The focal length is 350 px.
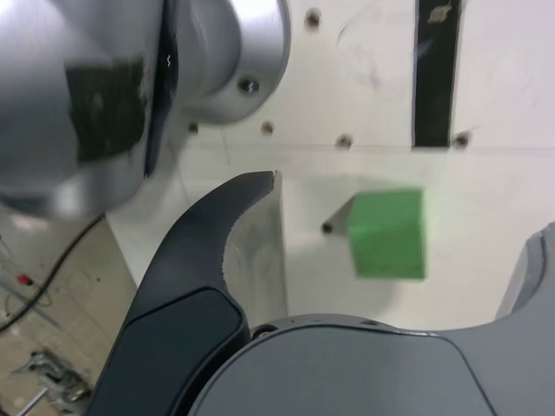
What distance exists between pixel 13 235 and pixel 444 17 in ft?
8.46

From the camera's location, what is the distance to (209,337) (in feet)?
0.21

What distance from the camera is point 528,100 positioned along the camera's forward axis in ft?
0.57

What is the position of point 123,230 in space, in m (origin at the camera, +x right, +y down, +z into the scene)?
(-0.153, 0.022, 0.349)

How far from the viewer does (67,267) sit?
84.59 inches

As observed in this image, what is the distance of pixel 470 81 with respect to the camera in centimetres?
17.8

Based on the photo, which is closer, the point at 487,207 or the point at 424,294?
the point at 487,207

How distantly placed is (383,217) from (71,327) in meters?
2.86

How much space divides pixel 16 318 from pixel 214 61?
10.678 ft

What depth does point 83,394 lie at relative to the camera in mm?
2770

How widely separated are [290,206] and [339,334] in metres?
0.20

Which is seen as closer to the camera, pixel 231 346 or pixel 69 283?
pixel 231 346

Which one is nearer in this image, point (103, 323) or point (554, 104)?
point (554, 104)

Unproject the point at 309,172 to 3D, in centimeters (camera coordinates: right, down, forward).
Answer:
(2.1, -2.4, 24.0)

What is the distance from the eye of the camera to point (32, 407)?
325.8 cm

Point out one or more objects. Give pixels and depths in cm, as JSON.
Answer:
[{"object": "green cube", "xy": [387, 235], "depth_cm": 19.5}]

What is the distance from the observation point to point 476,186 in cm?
20.3

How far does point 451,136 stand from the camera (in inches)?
7.65
